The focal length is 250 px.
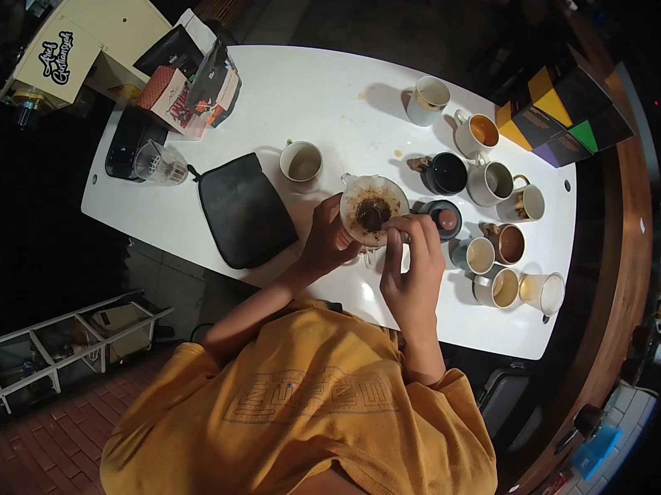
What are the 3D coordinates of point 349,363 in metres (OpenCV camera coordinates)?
(0.028, 0.150, 0.306)

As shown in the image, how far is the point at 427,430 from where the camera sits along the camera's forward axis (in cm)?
20.0

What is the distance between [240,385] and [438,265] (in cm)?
25.0

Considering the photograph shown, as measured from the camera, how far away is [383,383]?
0.271 m

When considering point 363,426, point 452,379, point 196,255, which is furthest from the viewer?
point 196,255

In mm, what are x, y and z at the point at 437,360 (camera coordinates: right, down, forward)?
(163, 166, 328)

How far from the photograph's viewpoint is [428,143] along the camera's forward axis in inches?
19.28

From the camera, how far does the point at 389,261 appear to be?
0.881 ft

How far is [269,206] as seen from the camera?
496 mm

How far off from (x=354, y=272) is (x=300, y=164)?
239 mm

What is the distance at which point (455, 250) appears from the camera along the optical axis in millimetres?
479

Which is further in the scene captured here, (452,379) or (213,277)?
(213,277)

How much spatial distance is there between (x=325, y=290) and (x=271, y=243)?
0.466 feet

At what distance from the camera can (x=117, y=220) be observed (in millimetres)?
525

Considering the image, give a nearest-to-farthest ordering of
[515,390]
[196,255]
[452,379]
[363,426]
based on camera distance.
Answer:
1. [363,426]
2. [452,379]
3. [196,255]
4. [515,390]

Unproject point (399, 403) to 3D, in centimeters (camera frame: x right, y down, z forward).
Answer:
(8.1, 17.0, 23.5)

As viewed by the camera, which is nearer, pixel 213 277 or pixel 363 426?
pixel 363 426

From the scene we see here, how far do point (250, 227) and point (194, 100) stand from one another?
29.0 centimetres

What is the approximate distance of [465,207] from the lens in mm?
505

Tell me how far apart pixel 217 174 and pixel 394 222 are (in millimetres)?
414

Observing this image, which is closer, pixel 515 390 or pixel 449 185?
pixel 449 185

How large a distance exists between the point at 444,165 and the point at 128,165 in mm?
737

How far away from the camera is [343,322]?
15.60 inches
